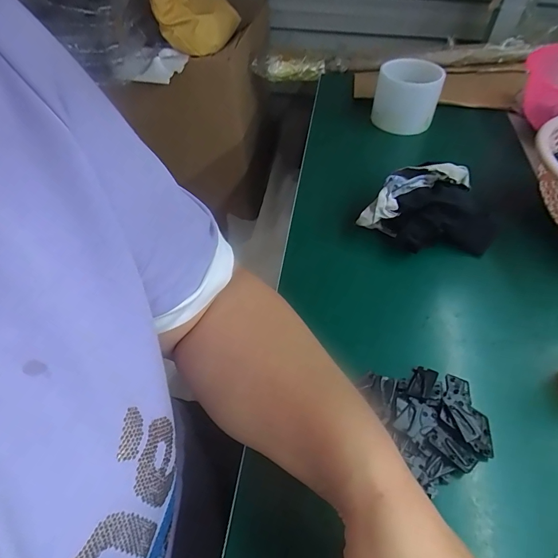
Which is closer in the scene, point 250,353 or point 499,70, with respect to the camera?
point 250,353

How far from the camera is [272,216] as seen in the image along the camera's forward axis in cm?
78.0

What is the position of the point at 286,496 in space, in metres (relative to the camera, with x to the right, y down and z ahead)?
(0.005, 0.140, 0.241)

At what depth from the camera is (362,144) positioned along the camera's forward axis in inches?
23.86

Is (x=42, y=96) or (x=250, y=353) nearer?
(x=42, y=96)

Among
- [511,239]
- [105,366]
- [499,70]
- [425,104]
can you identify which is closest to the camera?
[105,366]

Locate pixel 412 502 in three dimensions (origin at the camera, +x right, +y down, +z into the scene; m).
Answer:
(0.064, 0.107, 0.179)

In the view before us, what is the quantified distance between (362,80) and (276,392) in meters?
0.649

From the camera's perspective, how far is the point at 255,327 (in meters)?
0.265

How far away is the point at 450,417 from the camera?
0.281m

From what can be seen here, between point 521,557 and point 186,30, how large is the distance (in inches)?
29.37

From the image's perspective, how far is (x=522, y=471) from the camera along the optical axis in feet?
0.884

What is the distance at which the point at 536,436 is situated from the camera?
11.36 inches

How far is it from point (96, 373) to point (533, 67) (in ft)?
2.411

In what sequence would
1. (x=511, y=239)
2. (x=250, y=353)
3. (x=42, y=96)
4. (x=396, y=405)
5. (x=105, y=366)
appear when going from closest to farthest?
(x=42, y=96), (x=105, y=366), (x=250, y=353), (x=396, y=405), (x=511, y=239)

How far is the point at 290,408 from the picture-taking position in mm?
227

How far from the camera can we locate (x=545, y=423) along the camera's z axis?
0.294 metres

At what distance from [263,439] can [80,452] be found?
11.5 cm

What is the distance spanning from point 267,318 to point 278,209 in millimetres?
540

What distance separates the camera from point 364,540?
17.2 centimetres

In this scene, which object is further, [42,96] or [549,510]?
[549,510]

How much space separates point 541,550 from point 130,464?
0.258 meters

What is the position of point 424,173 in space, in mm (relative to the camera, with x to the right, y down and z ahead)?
(152, -110, 393)
